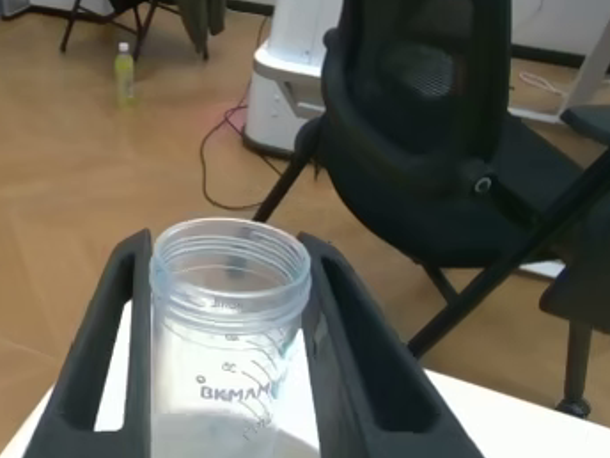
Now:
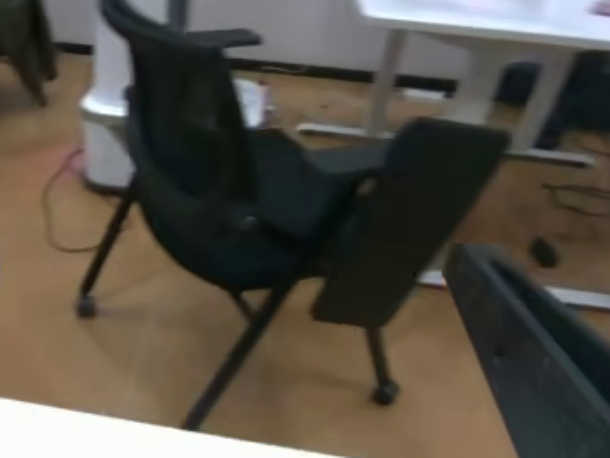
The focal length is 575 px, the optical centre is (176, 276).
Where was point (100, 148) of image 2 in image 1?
[265, 105]
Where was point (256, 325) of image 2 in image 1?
[456, 308]
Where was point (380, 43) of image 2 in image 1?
[592, 19]
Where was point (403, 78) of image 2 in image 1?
out of view
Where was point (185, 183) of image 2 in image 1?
[396, 137]
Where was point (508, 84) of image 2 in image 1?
out of view
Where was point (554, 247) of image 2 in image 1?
out of view
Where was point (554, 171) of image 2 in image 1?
out of view
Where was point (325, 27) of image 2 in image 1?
out of view
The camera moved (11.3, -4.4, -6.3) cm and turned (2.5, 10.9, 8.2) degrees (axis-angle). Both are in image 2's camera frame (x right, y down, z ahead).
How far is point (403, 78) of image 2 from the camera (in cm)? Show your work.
Match in image 1: out of view, so can't triangulate
Depth ≈ 285.4 cm
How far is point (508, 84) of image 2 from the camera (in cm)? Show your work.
Match in image 1: out of view, so can't triangulate
Depth ≈ 263.3 cm
